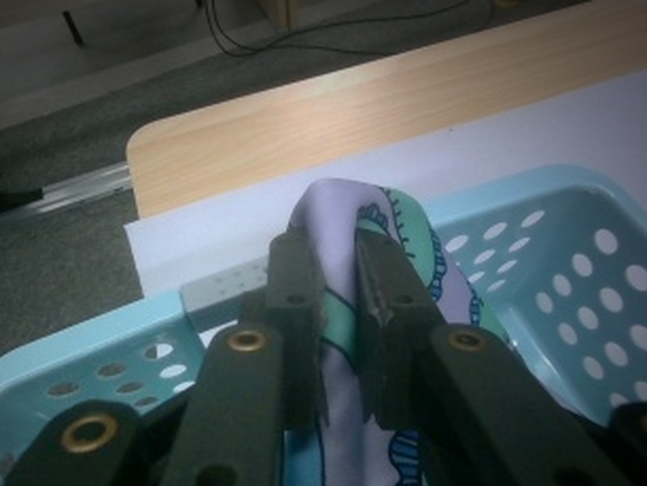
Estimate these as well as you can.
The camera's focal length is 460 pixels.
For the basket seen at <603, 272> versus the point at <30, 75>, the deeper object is the point at <30, 75>.
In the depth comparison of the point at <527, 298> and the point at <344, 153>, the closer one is the point at <527, 298>.
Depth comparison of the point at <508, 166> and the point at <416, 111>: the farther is the point at <416, 111>.
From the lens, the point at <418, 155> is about 0.272 m away.
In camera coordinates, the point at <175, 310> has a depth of 0.133 m.
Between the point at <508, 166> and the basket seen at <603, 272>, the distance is 0.115 m.
